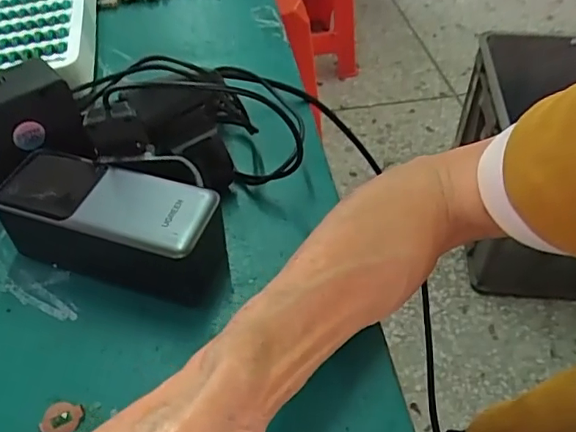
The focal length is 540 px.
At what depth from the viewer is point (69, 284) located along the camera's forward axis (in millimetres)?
330

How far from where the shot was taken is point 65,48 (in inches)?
17.49

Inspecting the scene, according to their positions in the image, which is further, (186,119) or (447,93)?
(447,93)

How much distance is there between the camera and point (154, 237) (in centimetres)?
29.3

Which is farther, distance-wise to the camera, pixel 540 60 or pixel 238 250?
pixel 540 60

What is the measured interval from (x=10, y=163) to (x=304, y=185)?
0.199 meters

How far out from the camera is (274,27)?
54.1 cm

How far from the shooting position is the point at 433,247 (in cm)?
30.7

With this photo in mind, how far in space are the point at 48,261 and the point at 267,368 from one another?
0.615 ft

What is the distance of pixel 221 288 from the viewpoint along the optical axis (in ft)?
1.076

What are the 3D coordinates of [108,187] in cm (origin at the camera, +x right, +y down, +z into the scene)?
(-10.7, -1.7, 32.2)

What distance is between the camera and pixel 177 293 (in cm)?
32.3

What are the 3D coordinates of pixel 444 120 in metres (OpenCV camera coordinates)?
(0.477, -0.291, 1.682)

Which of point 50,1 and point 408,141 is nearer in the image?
point 50,1

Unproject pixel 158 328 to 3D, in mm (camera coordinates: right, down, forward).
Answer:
(-76, 66, 312)

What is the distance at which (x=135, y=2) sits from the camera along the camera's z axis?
582 millimetres

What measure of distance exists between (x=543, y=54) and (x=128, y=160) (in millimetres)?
1210

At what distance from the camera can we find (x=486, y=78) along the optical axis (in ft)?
4.099

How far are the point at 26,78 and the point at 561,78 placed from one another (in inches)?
49.06

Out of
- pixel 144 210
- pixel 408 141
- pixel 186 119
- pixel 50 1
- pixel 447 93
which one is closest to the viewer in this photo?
pixel 144 210

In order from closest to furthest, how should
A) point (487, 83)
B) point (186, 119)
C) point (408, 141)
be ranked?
point (186, 119), point (487, 83), point (408, 141)

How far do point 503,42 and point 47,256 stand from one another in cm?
121.5

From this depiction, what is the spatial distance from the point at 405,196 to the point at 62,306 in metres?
0.211
